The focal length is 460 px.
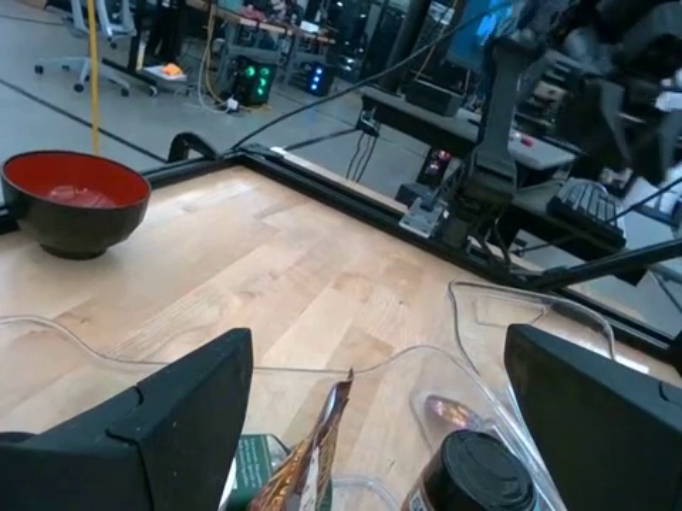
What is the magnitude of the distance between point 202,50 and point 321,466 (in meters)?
4.651

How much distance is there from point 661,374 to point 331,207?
512 mm

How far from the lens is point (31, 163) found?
0.393m

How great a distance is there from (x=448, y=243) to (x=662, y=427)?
25.64 inches

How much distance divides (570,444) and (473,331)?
0.472m

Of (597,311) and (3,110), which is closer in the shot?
(597,311)

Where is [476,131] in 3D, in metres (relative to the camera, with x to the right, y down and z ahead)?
(0.315, -0.289, 1.076)

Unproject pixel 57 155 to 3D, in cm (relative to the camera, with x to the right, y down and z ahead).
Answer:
(-25.9, -9.2, 41.4)

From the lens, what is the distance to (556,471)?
3.40 inches

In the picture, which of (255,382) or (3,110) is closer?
(255,382)

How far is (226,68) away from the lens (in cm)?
421.1

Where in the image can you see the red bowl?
[78,200]

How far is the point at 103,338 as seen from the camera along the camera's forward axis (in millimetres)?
335

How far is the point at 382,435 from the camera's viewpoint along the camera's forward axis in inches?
13.72

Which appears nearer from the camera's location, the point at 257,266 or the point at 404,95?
the point at 257,266

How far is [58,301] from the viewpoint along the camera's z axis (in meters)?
0.350

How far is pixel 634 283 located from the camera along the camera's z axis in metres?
0.901

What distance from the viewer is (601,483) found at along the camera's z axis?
0.074 meters
